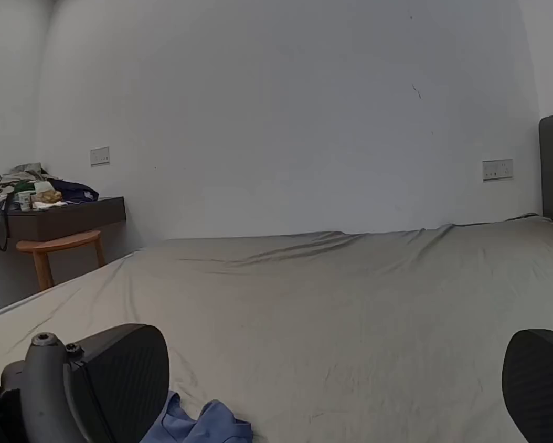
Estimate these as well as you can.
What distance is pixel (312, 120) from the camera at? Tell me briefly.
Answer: Looks like 131.5 cm.
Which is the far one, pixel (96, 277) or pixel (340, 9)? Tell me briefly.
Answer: It would be pixel (340, 9).
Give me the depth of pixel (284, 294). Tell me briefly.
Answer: 79.5 cm.
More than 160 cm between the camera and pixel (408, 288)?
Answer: no
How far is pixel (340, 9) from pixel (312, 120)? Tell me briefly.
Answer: approx 59.1 cm
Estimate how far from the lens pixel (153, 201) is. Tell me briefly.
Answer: Looks like 159.7 cm.
